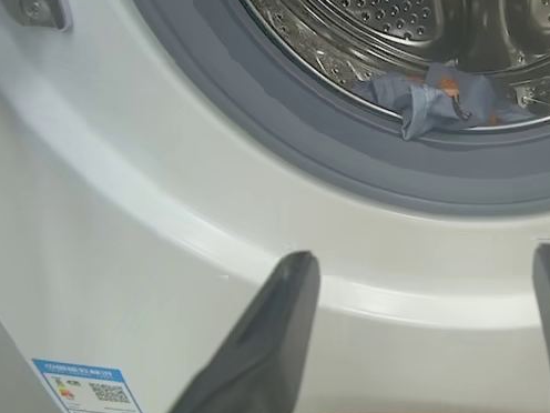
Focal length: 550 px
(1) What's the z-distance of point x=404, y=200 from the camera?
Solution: Somewhere near 29.8 cm.
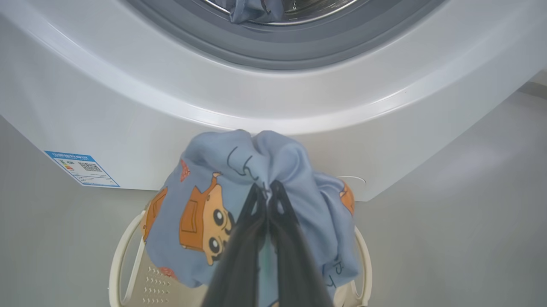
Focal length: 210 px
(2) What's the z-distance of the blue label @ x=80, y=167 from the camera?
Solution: Somewhere near 31.2 cm.
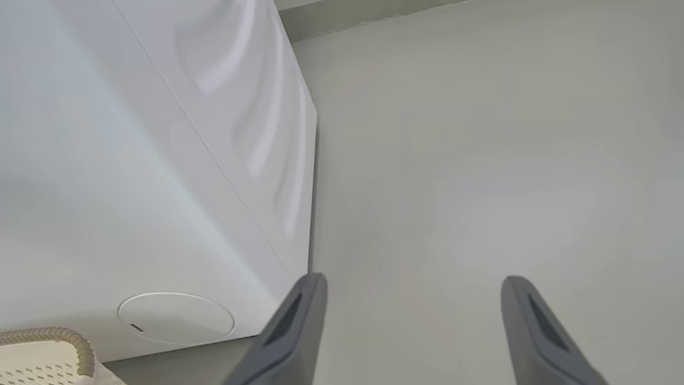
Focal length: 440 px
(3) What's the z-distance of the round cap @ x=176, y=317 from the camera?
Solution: Somewhere near 44.8 cm.
